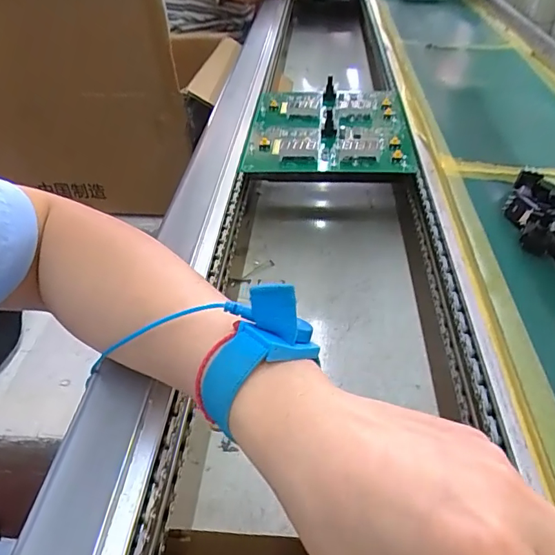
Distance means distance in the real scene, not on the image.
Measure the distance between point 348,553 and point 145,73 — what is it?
650mm

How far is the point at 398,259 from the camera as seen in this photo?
0.496m

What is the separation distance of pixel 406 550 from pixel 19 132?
76.4 centimetres

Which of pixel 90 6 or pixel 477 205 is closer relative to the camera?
pixel 477 205

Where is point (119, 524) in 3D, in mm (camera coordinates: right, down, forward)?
(-69, 107, 205)

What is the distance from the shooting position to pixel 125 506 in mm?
211

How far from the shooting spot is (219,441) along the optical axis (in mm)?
350

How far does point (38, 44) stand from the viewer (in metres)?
0.634

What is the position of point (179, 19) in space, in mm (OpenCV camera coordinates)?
(-243, -642, 1169)

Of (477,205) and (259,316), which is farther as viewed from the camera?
(477,205)

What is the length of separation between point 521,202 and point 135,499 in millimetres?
322

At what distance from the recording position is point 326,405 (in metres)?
0.177

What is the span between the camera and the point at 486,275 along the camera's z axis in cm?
31.1

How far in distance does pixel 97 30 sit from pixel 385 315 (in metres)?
0.514

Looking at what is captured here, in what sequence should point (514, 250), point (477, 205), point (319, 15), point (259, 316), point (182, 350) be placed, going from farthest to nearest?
1. point (319, 15)
2. point (477, 205)
3. point (514, 250)
4. point (182, 350)
5. point (259, 316)

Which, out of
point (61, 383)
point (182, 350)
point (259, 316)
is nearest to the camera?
point (259, 316)

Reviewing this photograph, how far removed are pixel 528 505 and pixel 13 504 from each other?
0.636 m

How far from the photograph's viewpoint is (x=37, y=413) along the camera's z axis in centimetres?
52.7

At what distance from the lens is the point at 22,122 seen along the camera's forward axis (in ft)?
2.272

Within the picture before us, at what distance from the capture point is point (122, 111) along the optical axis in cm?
68.2

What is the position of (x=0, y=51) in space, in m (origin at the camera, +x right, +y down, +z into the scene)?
(-0.377, -0.308, 0.640)

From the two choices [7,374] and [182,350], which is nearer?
[182,350]

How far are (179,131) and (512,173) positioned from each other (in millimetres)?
467
